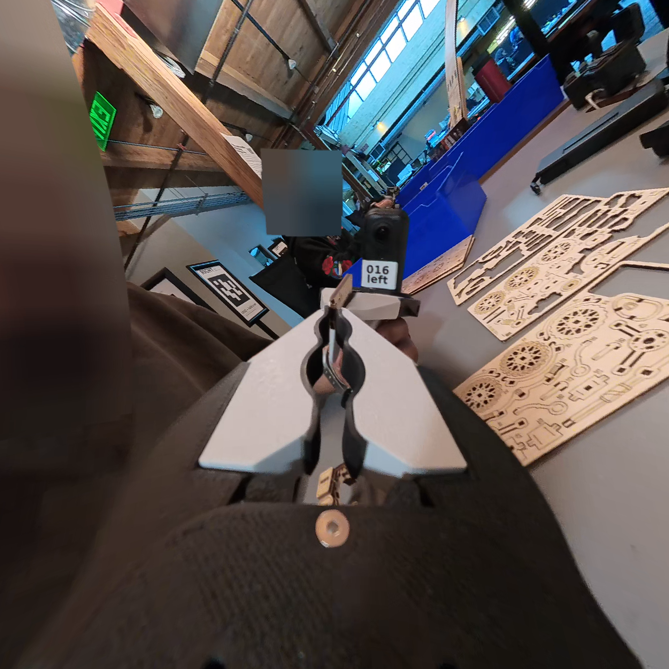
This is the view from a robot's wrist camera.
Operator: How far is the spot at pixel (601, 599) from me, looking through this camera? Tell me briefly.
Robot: Around 0.104 metres.
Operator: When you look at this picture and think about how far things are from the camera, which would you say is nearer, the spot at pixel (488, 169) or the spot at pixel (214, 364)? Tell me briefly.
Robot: Closer: the spot at pixel (214, 364)
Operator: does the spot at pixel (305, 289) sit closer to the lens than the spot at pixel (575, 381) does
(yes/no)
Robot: no
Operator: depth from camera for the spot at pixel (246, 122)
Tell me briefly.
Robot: About 4.824 metres.
